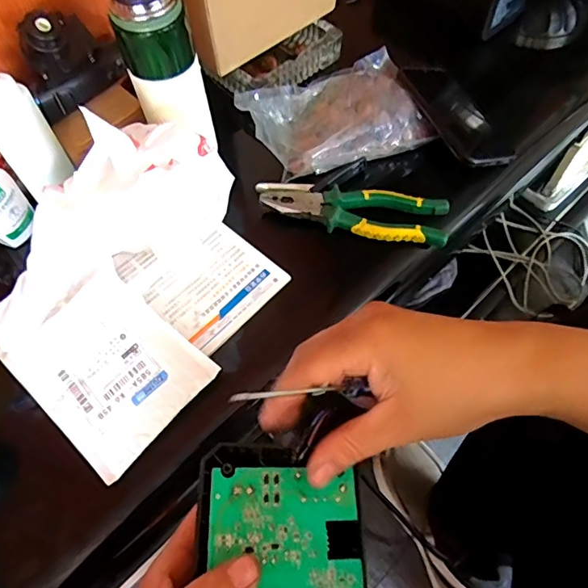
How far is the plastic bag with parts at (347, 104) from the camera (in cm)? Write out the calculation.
Edges: (259, 140), (408, 93)
True span parallel to the image plane ~ 17.7 cm
Span in pixels = sqrt((408 - 259)**2 + (140 - 93)**2) = 156 px
Focal length ~ 490 px
Distance from the camera = focal length * true span / span in pixels = 490 * 17.7 / 156 = 55.6 cm
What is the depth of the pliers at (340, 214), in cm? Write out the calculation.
Edges: (255, 190), (449, 210)
True span parallel to the image plane ~ 20.5 cm
Span in pixels = sqrt((449 - 255)**2 + (210 - 190)**2) = 195 px
Distance from the camera = focal length * true span / span in pixels = 490 * 20.5 / 195 = 51.5 cm
